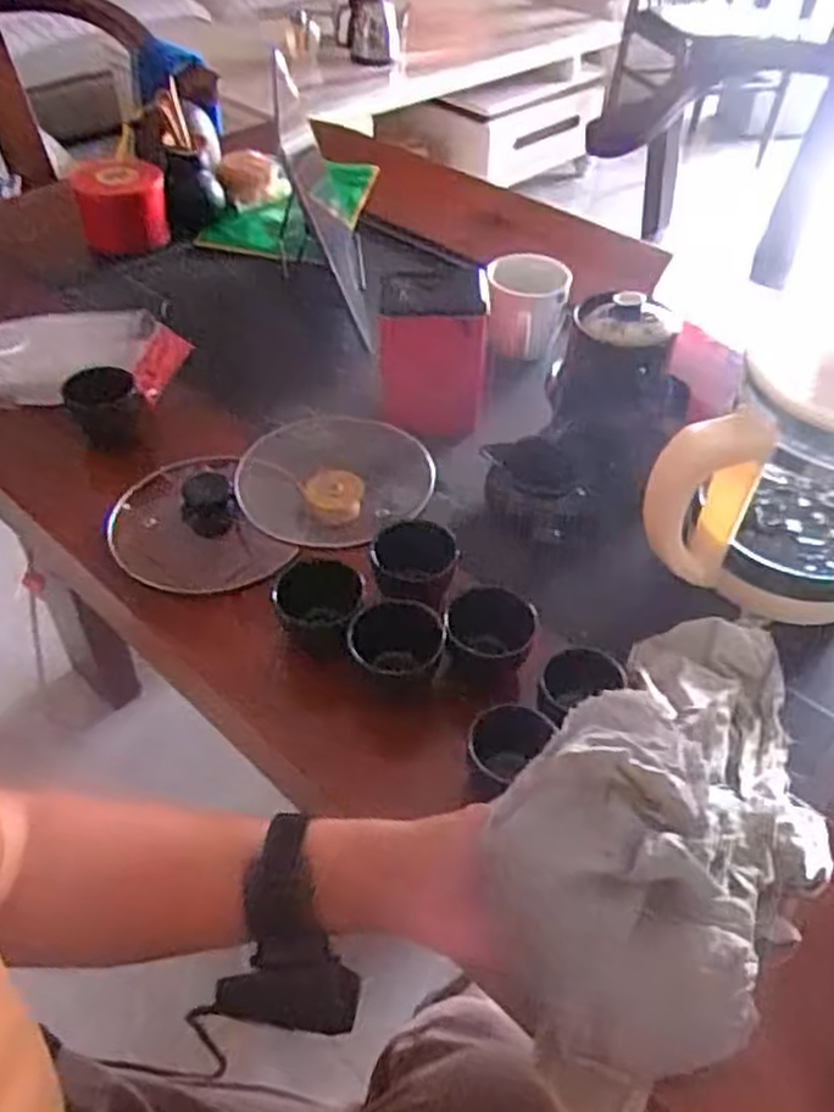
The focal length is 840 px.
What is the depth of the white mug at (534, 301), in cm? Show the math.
Edges: (529, 253), (529, 362)
Actual span ≈ 11.3 cm
Apparent span = 362 - 253 = 109 px
Distance = focal length · actual span / apparent span = 840 · 11.3 / 109 = 87.1 cm
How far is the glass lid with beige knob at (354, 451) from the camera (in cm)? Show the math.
Edges: (234, 482), (435, 482)
Actual span ≈ 16.6 cm
Apparent span = 435 - 234 = 201 px
Distance = focal length · actual span / apparent span = 840 · 16.6 / 201 = 69.4 cm
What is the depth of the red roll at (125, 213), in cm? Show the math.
Edges: (76, 207), (166, 207)
Actual span ≈ 10.9 cm
Apparent span = 166 - 76 = 90 px
Distance = focal length · actual span / apparent span = 840 · 10.9 / 90 = 101.7 cm
